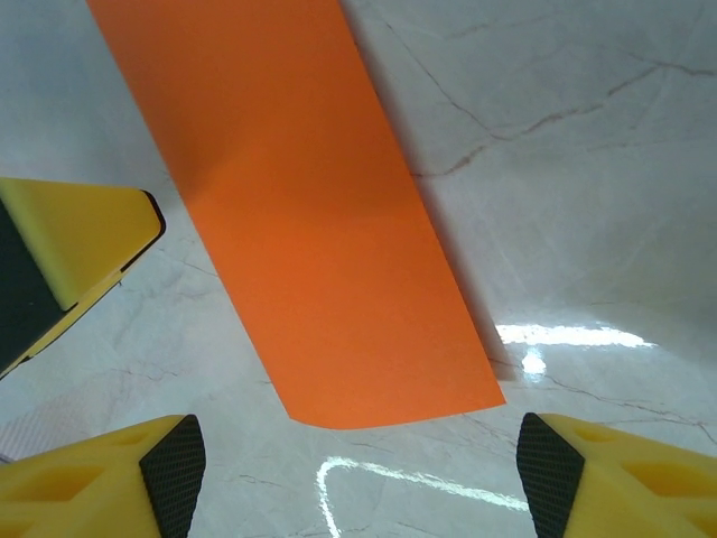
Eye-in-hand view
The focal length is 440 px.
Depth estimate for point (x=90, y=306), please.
Approx. 136 mm.
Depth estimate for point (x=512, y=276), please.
Approx. 122 mm.
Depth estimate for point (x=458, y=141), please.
Approx. 118 mm.
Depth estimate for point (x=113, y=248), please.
Approx. 125 mm.
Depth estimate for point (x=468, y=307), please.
Approx. 133 mm.
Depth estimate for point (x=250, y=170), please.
Approx. 160 mm.
